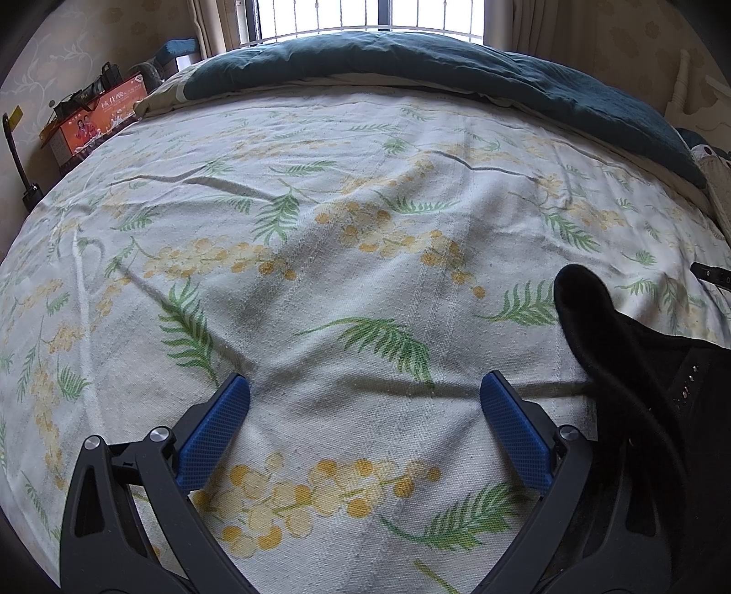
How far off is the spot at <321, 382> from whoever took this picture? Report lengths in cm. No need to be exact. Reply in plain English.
The spot at <321, 382> is at a depth of 10 centimetres.

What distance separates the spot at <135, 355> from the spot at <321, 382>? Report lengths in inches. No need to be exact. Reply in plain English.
Straight-line distance, the spot at <135, 355> to the spot at <321, 382>: 4 inches.

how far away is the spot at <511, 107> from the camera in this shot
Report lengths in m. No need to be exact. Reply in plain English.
Seen from the camera, the spot at <511, 107> lies at a depth of 0.36 metres.

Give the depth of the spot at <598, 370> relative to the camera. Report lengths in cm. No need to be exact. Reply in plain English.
From the lens, the spot at <598, 370> is about 9 centimetres away.

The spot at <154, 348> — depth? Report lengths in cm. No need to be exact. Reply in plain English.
The camera sees the spot at <154, 348> at a depth of 11 centimetres.

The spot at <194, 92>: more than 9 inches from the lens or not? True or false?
true

